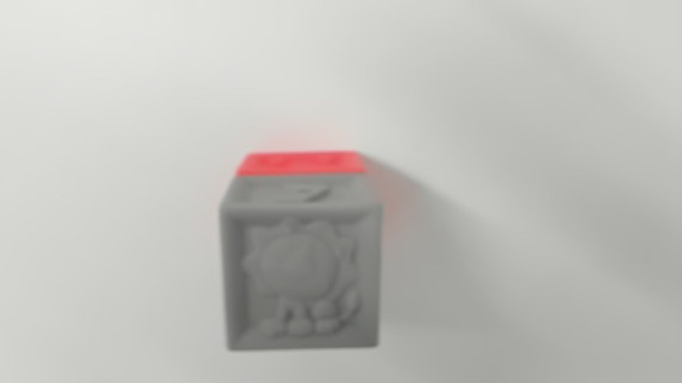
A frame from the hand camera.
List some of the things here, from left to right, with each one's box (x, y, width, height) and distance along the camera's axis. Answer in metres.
gray block: [221, 172, 161, 177], 0.209 m
red block: [237, 151, 128, 25], 0.277 m

